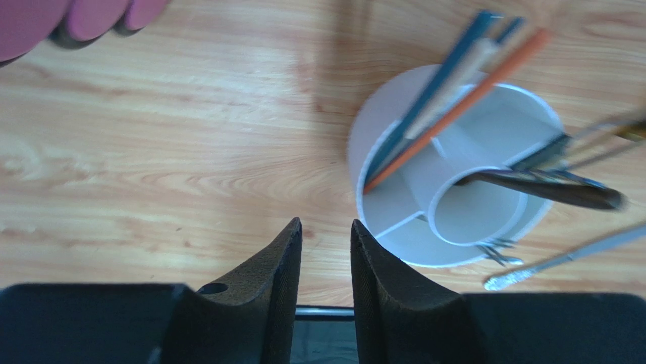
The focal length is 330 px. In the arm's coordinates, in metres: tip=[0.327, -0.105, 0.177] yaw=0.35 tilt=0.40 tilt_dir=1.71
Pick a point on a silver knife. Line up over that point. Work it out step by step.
Silver knife: pixel (503, 279)
Where the gripper would land: (312, 119)
Error right in the picture ≈ 0.244 m
Error up in the picture ≈ -0.217 m
Picture right, in the arm's axes = (cos(yaw), sin(yaw)) = (cos(0.35), sin(0.35)) = (0.939, 0.343)
Picture up, in the arm's axes = (-sin(yaw), cos(yaw)) = (-0.343, 0.939)
Move = error right * picture right + error up * picture up = 0.244 * (0.939, 0.343) + (-0.217) * (-0.343, 0.939) = (0.304, -0.120) m
New position = tip + move = (0.327, -0.105) + (0.304, -0.120) = (0.631, -0.225) m
Length of the move = sqrt(0.304^2 + (-0.120)^2) = 0.327 m
Lined up before the move (within 0.02 m)? 0.327 >= 0.02, so no
